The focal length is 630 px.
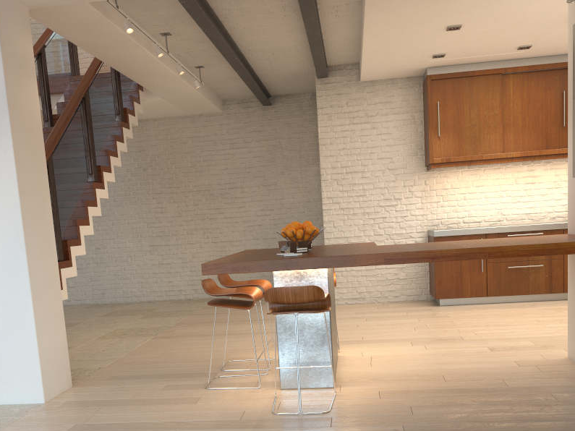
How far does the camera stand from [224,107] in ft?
32.9

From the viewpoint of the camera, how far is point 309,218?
389 inches

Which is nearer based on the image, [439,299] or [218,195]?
[439,299]

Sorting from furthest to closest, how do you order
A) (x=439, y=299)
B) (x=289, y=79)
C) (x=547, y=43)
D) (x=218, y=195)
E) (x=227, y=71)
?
(x=218, y=195), (x=289, y=79), (x=227, y=71), (x=439, y=299), (x=547, y=43)

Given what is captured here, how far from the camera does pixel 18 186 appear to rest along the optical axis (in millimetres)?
4242

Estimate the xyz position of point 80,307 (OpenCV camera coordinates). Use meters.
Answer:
(-3.30, 1.46, 9.89)

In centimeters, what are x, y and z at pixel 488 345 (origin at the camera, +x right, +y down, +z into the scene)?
(169, 109, 524)

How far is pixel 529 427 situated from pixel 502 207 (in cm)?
526

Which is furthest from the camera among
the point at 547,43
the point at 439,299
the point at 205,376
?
the point at 439,299

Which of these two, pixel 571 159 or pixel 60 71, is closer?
pixel 571 159

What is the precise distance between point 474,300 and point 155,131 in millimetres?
5527

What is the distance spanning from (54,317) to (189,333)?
239cm

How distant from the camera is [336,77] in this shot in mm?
8314

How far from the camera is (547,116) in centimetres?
768

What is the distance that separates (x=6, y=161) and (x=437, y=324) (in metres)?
4.27

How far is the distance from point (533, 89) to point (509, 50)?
0.72 meters

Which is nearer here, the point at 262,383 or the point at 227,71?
the point at 262,383

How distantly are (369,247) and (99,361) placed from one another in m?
2.71

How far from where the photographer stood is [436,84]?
7.77 metres

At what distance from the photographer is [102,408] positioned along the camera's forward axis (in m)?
4.02

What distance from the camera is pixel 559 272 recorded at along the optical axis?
7437mm

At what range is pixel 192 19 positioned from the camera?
6160 millimetres

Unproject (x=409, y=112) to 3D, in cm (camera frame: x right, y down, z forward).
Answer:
(152, -126, 822)
